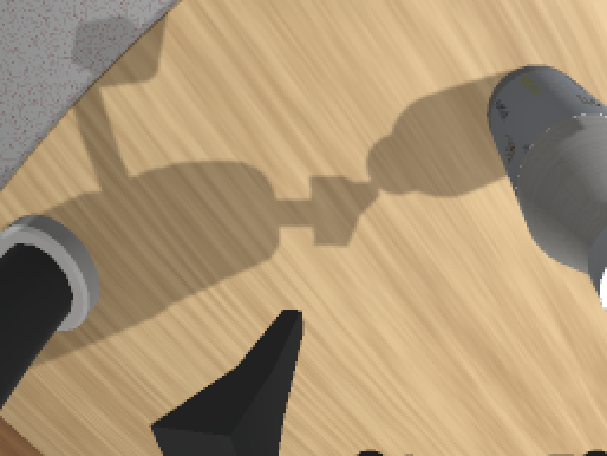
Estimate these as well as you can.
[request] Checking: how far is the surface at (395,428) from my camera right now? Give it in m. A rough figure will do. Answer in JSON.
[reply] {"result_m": 0.39}
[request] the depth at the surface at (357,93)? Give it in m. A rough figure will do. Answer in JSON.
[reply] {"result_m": 0.28}
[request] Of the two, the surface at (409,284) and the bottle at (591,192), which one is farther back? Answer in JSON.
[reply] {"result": "surface at (409,284)"}
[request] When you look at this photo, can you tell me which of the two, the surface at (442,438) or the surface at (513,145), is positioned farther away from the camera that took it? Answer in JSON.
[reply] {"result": "surface at (442,438)"}
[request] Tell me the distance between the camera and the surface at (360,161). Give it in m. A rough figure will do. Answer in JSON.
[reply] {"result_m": 0.30}
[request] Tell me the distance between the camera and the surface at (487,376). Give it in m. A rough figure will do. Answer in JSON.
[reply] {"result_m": 0.35}
